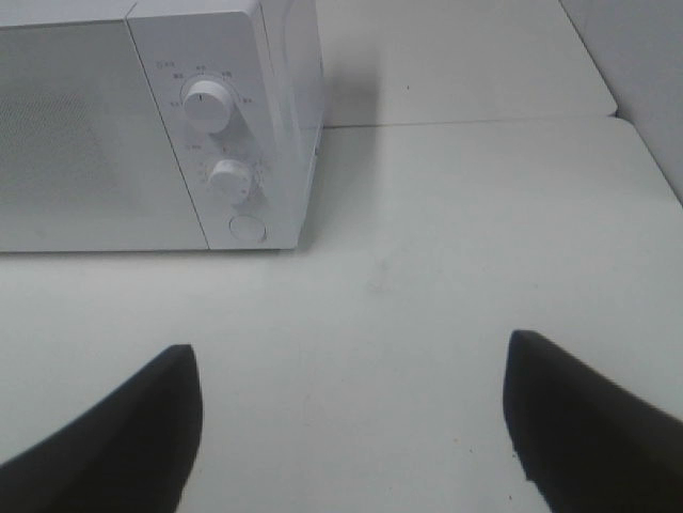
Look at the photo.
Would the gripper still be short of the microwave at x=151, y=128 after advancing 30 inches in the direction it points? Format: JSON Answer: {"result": false}
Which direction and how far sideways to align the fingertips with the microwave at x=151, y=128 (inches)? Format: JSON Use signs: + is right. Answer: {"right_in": -6.1}
